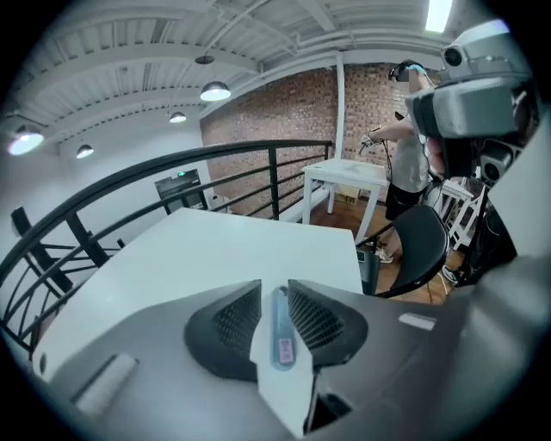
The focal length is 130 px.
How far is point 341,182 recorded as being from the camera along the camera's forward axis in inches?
32.74

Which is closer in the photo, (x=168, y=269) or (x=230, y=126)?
(x=168, y=269)

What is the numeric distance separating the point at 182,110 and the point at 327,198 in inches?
236.50

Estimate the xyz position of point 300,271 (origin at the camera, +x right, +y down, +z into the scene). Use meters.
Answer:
(0.043, 0.091, 0.209)

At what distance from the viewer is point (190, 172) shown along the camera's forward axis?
4848 millimetres

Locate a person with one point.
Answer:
[405,146]

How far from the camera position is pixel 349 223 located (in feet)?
5.306

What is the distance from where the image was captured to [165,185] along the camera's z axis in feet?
13.691

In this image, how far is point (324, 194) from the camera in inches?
84.54

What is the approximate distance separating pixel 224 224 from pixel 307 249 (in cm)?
23.5

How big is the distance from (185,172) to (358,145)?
5.889m

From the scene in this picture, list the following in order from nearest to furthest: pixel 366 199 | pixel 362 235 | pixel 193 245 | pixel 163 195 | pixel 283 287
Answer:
pixel 283 287 < pixel 193 245 < pixel 362 235 < pixel 366 199 < pixel 163 195

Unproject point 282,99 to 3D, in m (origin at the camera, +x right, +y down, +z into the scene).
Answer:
(0.158, -2.485, 2.166)

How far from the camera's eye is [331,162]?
1211 millimetres

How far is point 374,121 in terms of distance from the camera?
1457mm

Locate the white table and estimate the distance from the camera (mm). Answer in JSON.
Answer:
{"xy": [197, 250], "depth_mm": 265}

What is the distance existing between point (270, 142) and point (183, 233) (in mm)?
978

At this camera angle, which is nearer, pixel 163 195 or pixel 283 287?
pixel 283 287

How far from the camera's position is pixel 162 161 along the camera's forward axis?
0.489m
